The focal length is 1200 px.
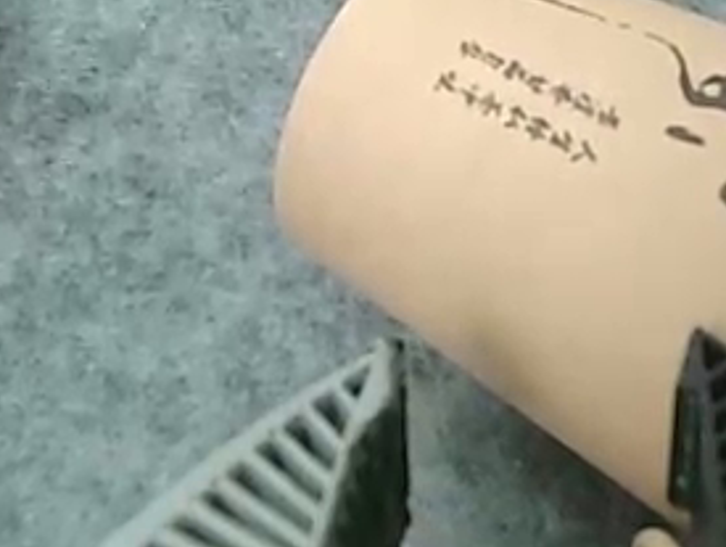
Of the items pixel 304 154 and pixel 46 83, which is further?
pixel 46 83

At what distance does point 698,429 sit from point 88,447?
119mm

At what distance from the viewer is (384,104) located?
15.2cm

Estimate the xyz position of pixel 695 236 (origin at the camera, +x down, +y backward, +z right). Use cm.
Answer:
(-0.4, -13.3, 3.8)

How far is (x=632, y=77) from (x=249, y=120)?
0.093m

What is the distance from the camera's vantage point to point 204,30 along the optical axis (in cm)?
22.3

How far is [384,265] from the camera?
0.520 ft

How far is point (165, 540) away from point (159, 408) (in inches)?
3.92

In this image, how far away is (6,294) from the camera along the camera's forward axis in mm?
208

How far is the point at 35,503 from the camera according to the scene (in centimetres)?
19.6

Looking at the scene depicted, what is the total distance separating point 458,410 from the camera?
19.3cm

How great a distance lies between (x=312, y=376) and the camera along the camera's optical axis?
198 millimetres

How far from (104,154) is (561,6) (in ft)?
0.317

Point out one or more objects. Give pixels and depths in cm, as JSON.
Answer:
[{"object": "paper cup", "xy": [653, 210], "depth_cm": 13.5}]

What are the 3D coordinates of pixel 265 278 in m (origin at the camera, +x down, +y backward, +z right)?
(0.001, -0.206, -0.016)

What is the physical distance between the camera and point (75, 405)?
201 millimetres

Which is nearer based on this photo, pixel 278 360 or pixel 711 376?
pixel 711 376
